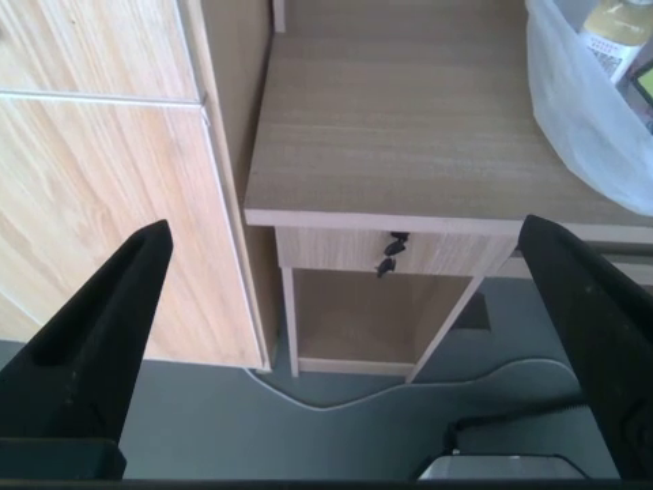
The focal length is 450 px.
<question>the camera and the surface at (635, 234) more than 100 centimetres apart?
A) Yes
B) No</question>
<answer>B</answer>
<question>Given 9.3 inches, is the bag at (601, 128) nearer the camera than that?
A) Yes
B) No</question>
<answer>B</answer>
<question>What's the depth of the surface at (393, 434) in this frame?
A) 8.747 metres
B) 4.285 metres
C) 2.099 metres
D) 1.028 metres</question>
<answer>D</answer>
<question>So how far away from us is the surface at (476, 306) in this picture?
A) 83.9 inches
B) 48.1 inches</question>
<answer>B</answer>
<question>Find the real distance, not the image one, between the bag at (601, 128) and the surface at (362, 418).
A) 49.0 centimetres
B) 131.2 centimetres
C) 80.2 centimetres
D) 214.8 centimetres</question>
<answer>C</answer>
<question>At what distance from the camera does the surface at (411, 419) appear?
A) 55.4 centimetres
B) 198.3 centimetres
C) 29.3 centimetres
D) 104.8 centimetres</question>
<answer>D</answer>
